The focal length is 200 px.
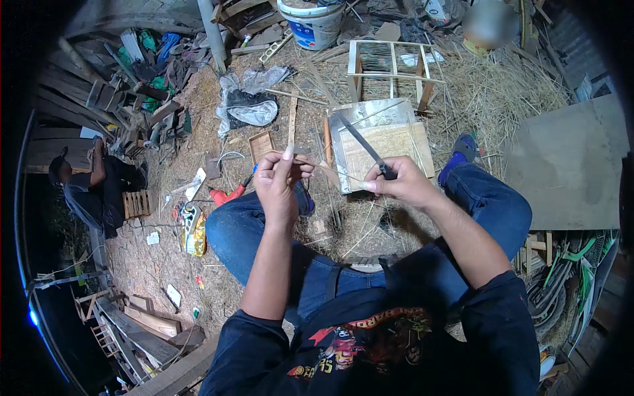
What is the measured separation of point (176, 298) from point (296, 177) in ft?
5.00

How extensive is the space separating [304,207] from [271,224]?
1.610 ft

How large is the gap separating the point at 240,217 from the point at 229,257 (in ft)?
0.32

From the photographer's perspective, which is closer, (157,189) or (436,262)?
(436,262)

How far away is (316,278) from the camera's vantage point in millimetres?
486

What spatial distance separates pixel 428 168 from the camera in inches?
23.34

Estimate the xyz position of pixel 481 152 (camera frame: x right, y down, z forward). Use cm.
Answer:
(72.8, -23.9, 71.5)

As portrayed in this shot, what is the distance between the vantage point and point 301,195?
81.0 centimetres

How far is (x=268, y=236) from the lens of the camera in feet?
1.08

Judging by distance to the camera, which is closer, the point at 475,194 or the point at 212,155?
the point at 475,194

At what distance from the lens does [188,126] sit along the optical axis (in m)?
0.95

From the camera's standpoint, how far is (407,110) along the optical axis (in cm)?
63.2

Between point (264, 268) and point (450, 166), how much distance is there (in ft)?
2.56

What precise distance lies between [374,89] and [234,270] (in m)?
0.91

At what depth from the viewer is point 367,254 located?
822 mm

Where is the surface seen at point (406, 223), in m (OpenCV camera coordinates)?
(0.332, 0.078, 0.777)

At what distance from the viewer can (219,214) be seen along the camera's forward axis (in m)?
0.44

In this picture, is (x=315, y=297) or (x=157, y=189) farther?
(x=157, y=189)

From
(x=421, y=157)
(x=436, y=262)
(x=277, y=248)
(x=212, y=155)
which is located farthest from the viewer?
(x=212, y=155)

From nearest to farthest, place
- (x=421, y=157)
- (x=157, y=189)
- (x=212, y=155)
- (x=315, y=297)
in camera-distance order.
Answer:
(x=315, y=297) < (x=421, y=157) < (x=212, y=155) < (x=157, y=189)

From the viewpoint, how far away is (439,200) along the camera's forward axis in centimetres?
29.3

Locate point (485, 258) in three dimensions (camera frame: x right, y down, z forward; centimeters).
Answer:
(27.5, 9.3, 25.8)

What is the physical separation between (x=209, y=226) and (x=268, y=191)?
0.737 feet
